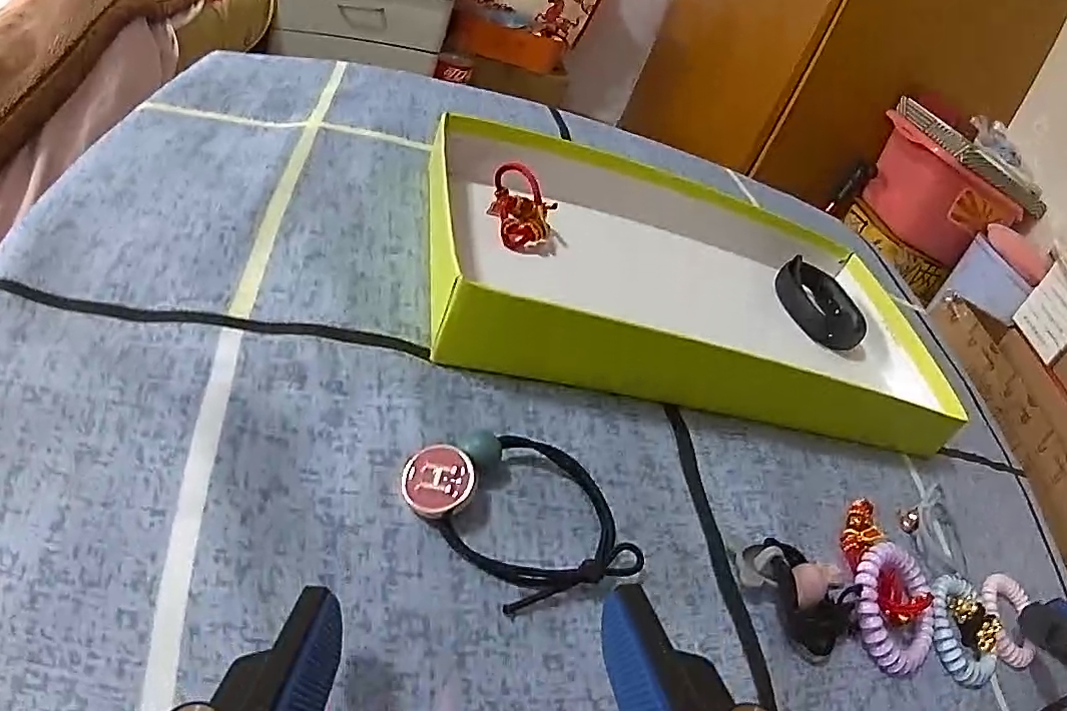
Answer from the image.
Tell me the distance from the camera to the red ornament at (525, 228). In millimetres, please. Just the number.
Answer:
255
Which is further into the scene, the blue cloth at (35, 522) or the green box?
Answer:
green box
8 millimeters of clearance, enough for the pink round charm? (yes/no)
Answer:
No.
